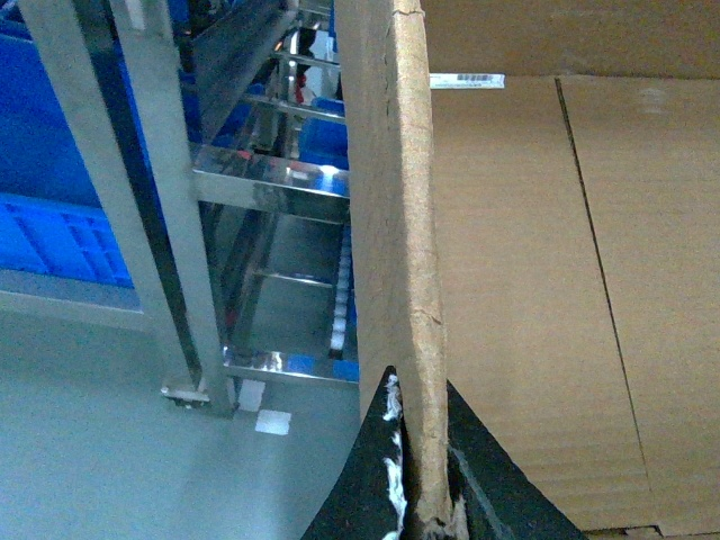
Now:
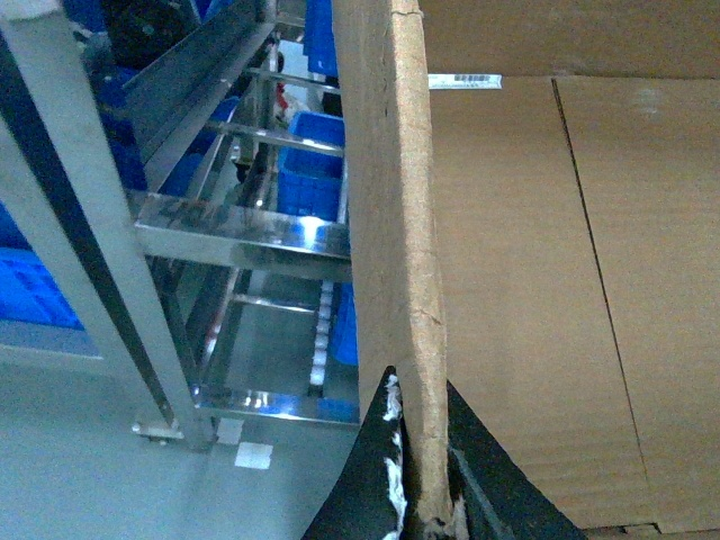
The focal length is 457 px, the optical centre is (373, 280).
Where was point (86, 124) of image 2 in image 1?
[163, 72]
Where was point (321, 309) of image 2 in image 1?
[339, 282]
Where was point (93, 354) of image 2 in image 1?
[135, 308]
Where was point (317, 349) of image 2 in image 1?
[337, 317]
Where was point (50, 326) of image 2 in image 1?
[95, 283]
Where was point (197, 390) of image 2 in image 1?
[226, 348]
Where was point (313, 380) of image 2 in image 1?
[333, 345]
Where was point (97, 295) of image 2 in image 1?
[148, 243]
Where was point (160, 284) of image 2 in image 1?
[207, 232]
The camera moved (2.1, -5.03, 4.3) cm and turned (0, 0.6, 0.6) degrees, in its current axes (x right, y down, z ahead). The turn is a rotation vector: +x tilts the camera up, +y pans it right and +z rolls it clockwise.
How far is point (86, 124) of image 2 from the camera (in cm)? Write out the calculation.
Same point in image 1: (163, 72)
Lens distortion: small
With the camera's turn undone = (163, 72) rotated by (0, -0.6, -0.6) degrees = (155, 73)
Disparity in x = 155 - 86 = 69 px
Pixels from centre = 155 - 373 = -218 px
Depth = (focal length · move right - pixels from centre · move ahead) / disparity = (457 · 2.1 - (-218) · 4.3) / 69 = (959.7 - (-937.4)) / 69 = 1897.1 / 69 = 27.5 cm
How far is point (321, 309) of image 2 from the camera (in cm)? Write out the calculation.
Same point in image 1: (339, 282)
Lens distortion: small
With the camera's turn undone = (339, 282) rotated by (0, -0.6, -0.6) degrees = (334, 282)
Disparity in y = 282 - 309 = -27 px
Pixels from centre = 282 - 280 = 2 px
Depth = (focal length · move down - pixels from centre · move ahead) / disparity = (457 · (-5.03) - 2 · 4.3) / (-27) = (-2298.71 - 8.6) / (-27) = -2307.31 / (-27) = 85.5 cm
